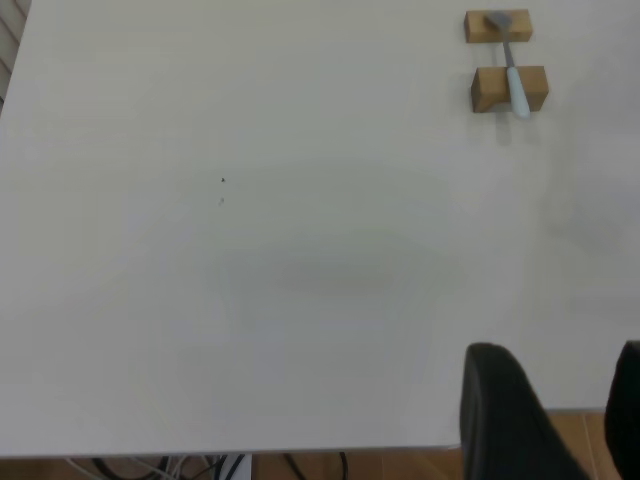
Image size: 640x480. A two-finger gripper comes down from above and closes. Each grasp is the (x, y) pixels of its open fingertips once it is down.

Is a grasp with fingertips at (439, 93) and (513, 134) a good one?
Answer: No

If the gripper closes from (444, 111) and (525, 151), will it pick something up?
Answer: No

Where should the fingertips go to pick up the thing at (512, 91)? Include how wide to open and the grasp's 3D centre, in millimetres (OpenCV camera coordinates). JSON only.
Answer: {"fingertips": [[458, 95], [548, 121]], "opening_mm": 82, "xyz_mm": [158, -125, 554]}

